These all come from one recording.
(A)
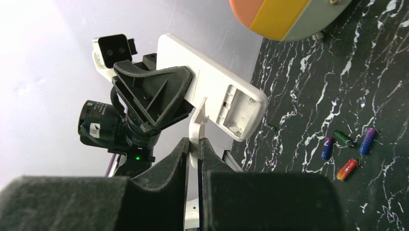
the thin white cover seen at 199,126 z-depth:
13.6 centimeters.
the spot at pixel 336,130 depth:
38.6 centimeters.
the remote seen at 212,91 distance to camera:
19.4 centimeters.
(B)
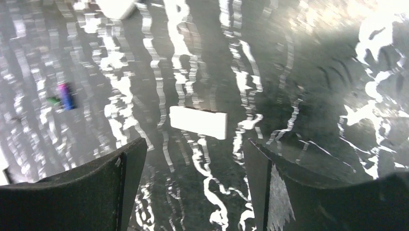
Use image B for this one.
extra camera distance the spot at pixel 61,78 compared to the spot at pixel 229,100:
13.4 centimeters.
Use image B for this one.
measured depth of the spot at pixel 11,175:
64.4 centimeters.
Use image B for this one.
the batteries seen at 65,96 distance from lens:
32.4 centimeters.
